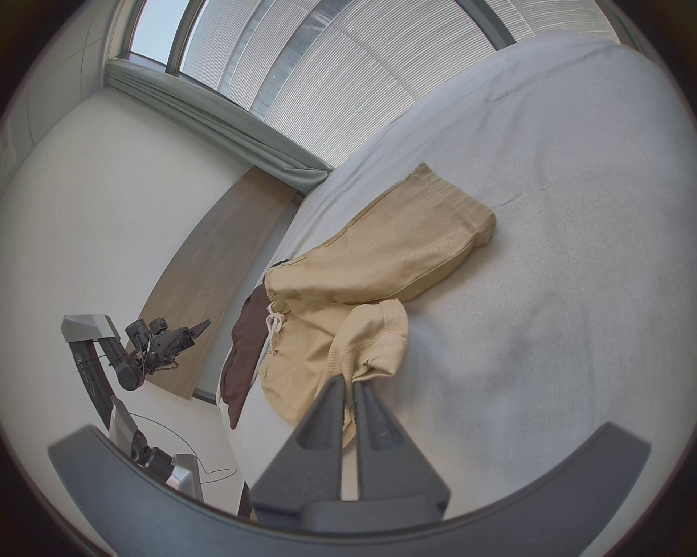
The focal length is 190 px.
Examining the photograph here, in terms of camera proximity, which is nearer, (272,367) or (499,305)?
(499,305)

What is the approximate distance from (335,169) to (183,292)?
1.131 metres

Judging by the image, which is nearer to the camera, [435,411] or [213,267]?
[435,411]

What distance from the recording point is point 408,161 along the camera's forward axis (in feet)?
1.172

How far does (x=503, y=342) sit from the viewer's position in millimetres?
103

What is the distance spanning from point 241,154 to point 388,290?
142.6cm

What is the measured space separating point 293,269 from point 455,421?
39.2 centimetres

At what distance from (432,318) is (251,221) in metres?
1.212

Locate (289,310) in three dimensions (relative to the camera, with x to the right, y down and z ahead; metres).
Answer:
(-0.135, 0.072, 0.420)

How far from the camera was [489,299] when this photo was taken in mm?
125

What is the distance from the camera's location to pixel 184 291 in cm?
75.2

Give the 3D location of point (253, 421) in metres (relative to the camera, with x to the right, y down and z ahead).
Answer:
(-0.197, 0.298, 0.310)

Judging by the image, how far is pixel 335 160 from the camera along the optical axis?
116.2cm

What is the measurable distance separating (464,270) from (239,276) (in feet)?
3.482

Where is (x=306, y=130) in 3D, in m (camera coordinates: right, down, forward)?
(-0.274, -0.978, 1.027)

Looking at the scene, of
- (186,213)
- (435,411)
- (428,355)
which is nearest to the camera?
(435,411)

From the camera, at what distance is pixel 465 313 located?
0.136 metres

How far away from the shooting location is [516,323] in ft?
0.330

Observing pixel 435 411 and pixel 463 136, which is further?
pixel 463 136

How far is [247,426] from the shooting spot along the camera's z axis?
32.0 cm

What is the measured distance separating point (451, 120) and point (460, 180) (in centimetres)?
25.4

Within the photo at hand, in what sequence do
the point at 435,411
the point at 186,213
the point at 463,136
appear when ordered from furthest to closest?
1. the point at 186,213
2. the point at 463,136
3. the point at 435,411

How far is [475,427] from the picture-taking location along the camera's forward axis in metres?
0.088
